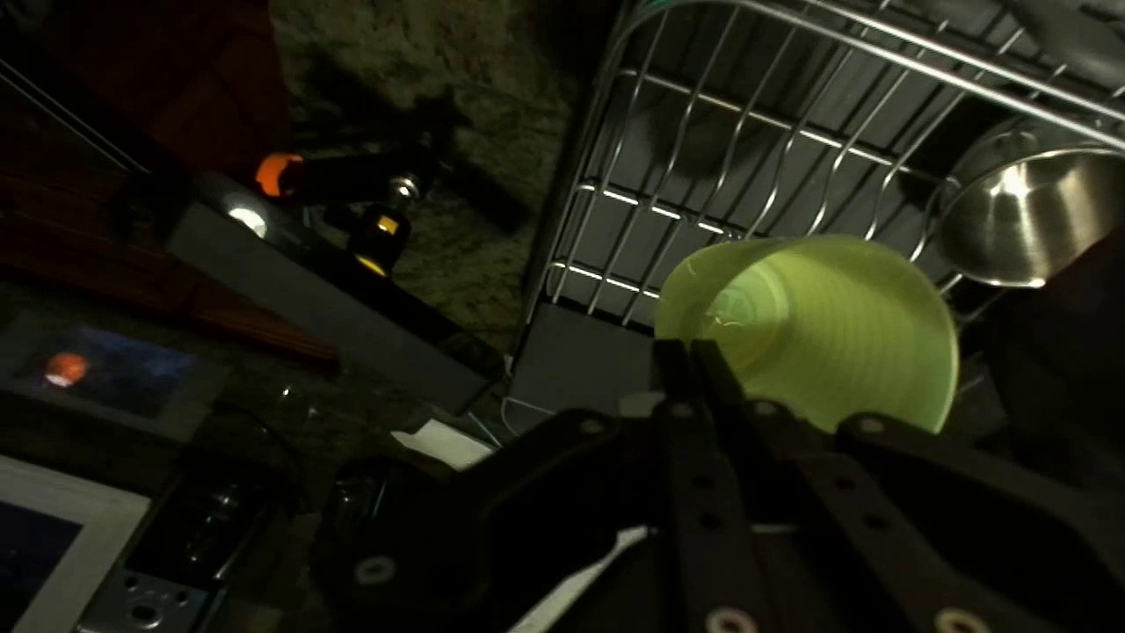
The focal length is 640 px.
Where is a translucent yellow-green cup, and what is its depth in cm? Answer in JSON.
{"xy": [822, 313], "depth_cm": 23.3}
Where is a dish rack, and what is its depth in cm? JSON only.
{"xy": [787, 115], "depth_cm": 37.3}
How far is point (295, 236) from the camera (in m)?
0.299
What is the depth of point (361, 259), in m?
0.320
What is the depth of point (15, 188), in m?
0.979
